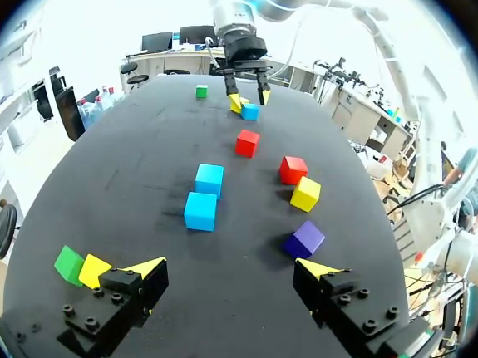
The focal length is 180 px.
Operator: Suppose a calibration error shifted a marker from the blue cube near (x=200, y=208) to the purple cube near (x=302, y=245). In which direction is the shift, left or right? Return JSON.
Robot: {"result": "right"}
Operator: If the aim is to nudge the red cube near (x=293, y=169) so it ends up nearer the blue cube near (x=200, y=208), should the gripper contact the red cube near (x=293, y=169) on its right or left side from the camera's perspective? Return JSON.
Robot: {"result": "right"}
